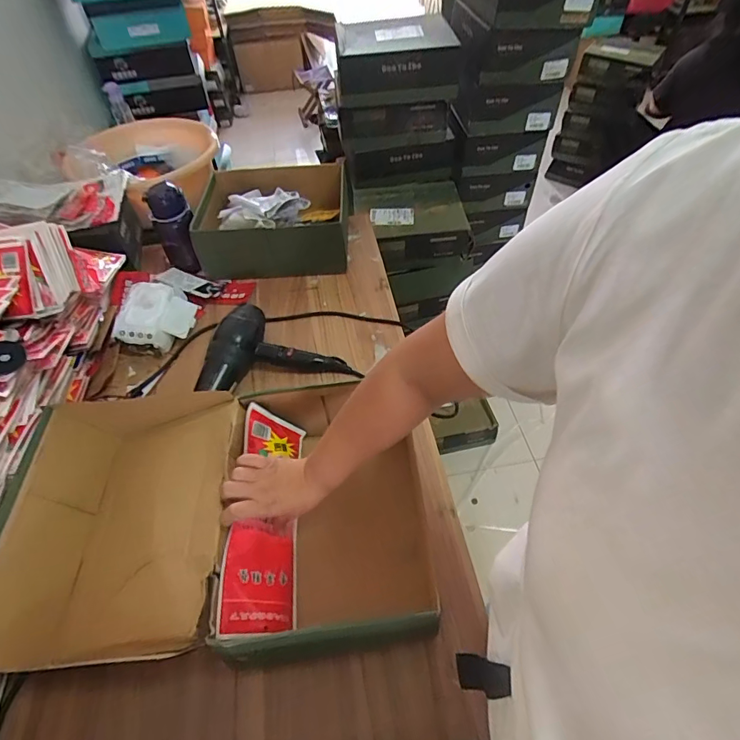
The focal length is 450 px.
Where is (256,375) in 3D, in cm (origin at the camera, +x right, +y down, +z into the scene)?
(-21.5, 1.0, 84.6)

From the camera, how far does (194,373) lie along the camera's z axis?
88.1cm

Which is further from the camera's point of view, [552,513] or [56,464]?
[56,464]

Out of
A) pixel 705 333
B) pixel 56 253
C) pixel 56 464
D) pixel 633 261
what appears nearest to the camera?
pixel 705 333

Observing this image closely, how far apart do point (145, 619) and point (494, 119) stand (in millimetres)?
1440

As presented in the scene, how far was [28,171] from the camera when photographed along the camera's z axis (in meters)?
1.250

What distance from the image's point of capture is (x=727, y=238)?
0.596 feet

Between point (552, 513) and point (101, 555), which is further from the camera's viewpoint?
point (101, 555)

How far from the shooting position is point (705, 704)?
16.6 cm

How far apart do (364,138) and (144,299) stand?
0.850 m

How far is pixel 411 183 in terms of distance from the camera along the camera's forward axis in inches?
57.28

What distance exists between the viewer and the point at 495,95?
126.0cm

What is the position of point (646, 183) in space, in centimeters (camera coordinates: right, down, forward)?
(12.9, -8.7, 20.8)

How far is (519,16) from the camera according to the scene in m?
1.127

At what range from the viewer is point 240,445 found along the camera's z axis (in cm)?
63.9

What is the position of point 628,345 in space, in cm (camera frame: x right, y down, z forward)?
(11.9, -1.1, 20.5)

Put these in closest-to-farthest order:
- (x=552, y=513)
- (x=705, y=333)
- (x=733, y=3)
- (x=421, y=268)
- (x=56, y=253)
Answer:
1. (x=705, y=333)
2. (x=552, y=513)
3. (x=56, y=253)
4. (x=421, y=268)
5. (x=733, y=3)

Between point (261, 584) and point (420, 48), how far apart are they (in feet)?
4.590

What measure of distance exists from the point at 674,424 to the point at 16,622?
2.357 ft

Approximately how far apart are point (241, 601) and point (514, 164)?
4.729 ft

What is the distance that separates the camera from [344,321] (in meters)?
0.923

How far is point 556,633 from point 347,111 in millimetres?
1367

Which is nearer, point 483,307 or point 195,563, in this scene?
point 483,307
